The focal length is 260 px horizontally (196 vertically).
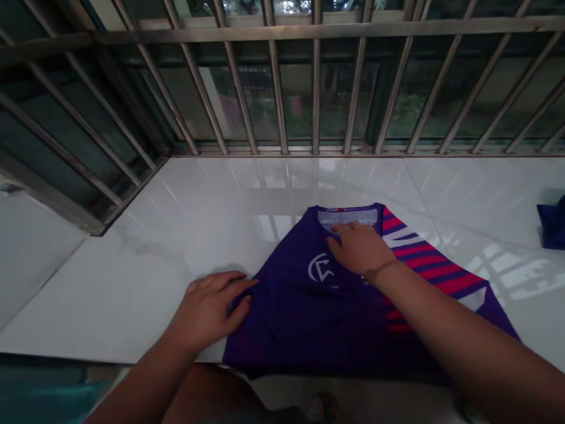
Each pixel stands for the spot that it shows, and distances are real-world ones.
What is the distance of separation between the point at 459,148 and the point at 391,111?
0.999ft

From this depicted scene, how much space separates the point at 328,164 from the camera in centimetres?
90.6

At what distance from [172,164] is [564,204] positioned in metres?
1.096

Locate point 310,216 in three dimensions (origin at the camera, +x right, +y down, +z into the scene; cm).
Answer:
(6.9, 1.2, 62.5)

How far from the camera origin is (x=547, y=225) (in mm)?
537

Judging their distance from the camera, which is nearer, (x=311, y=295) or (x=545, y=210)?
(x=311, y=295)

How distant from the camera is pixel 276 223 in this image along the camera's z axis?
1.251 meters

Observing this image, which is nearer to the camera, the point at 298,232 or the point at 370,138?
the point at 298,232

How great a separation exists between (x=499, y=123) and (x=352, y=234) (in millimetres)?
680

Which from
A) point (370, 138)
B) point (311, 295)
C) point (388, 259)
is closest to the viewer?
point (388, 259)

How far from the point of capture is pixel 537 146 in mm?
759

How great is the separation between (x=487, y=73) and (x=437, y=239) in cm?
53.2

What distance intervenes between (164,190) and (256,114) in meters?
4.362

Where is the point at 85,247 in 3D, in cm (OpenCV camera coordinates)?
(-44.1, 10.1, 62.6)

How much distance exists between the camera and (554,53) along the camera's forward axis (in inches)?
19.05

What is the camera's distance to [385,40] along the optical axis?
1.758ft

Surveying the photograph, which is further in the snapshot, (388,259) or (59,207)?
(59,207)

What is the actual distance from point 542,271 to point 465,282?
1.056 meters

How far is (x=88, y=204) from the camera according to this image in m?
0.642

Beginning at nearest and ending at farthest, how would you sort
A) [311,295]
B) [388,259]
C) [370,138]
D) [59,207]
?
[388,259]
[311,295]
[59,207]
[370,138]

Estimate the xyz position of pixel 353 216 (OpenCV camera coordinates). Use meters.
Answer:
(0.177, 0.012, 0.628)

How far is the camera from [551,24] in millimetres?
426

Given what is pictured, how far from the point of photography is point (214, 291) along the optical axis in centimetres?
46.7
